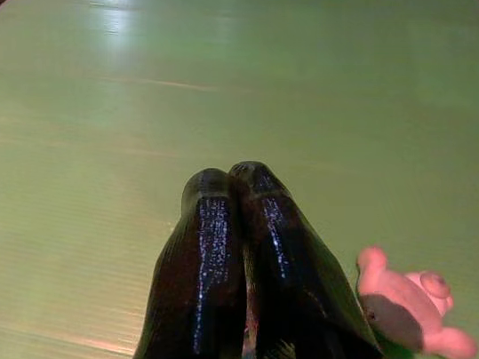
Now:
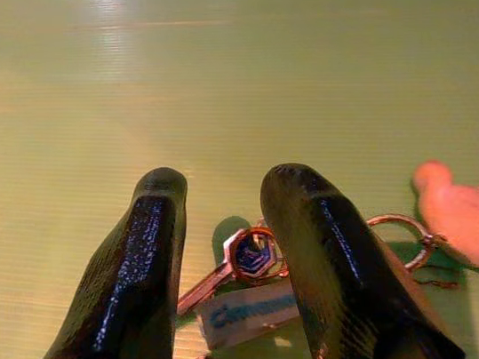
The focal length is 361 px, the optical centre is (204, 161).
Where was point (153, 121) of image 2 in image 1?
[142, 173]
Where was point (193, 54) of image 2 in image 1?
[186, 116]
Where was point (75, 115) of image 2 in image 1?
[74, 157]
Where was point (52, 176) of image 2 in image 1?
[45, 212]
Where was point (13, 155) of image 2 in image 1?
[11, 187]
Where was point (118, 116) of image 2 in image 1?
[112, 164]
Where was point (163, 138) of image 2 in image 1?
[149, 190]
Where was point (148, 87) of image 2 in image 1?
[143, 141]
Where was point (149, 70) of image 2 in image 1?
[146, 125]
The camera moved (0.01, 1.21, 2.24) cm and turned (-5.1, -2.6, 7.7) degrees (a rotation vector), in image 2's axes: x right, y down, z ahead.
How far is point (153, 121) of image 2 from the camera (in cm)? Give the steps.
Match in image 1: (142, 173)
Lens distortion: small
Corrected for the turn = (142, 173) rotated by (5.1, 2.6, -7.7) degrees = (159, 148)
Disparity in y = 148 - 121 = 27 px
Pixels from centre = 148 - 161 = -13 px
Depth = (focal length * move down - pixels from centre * move ahead) / disparity = (361 * 1.21 - (-13) * 2.24) / 27 = (436.81 - (-29.12)) / 27 = 465.93 / 27 = 17.3 cm
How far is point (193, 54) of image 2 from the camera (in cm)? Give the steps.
Match in image 1: (186, 116)
Lens distortion: small
Corrected for the turn = (186, 116) rotated by (5.1, 2.6, -7.7) degrees = (194, 85)
Disparity in y = 85 - 54 = 31 px
Pixels from centre = 85 - 161 = -76 px
Depth = (focal length * move down - pixels from centre * move ahead) / disparity = (361 * 1.21 - (-76) * 2.24) / 31 = (436.81 - (-170.24)) / 31 = 607.05 / 31 = 19.6 cm
